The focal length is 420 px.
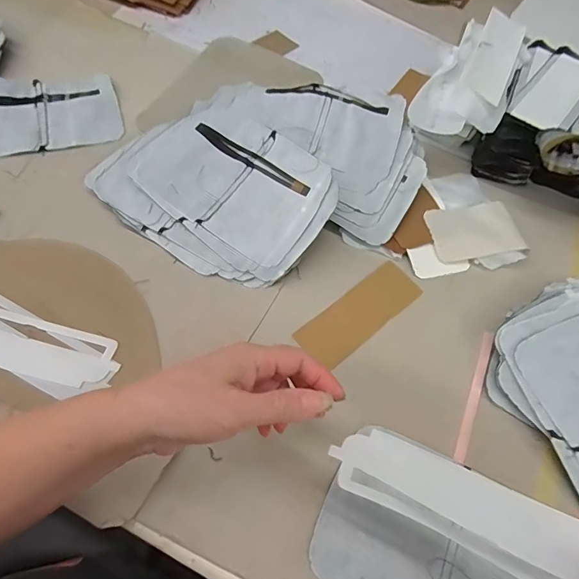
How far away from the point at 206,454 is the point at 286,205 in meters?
0.255

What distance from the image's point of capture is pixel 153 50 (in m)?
0.618

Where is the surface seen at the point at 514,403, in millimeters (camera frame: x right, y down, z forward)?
(209, 106, 385)

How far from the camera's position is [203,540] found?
32.1cm

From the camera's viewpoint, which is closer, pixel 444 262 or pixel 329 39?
pixel 444 262

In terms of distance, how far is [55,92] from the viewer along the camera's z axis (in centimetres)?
56.1

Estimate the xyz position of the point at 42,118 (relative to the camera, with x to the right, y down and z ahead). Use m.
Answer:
(-0.307, -0.212, 0.525)

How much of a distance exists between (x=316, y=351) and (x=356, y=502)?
0.137 m

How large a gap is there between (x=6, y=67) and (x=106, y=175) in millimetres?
240

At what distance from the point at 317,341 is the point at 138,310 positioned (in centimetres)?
18.0

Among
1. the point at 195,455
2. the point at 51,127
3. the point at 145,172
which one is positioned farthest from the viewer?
the point at 51,127

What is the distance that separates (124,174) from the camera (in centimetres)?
47.4

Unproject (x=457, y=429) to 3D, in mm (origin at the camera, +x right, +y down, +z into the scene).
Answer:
(154, 129, 380)

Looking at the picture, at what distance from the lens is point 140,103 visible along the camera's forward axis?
0.559 meters

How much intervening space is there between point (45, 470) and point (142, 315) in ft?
0.611

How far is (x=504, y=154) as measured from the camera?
0.504m

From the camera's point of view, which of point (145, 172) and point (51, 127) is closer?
point (145, 172)

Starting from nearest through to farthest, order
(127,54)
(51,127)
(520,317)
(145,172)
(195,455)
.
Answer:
(195,455) < (520,317) < (145,172) < (51,127) < (127,54)

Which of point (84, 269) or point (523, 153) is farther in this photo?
point (523, 153)

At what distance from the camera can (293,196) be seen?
0.444 metres

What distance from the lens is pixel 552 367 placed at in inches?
15.23

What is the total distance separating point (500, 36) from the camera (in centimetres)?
49.5

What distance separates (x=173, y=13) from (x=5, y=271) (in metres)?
0.480
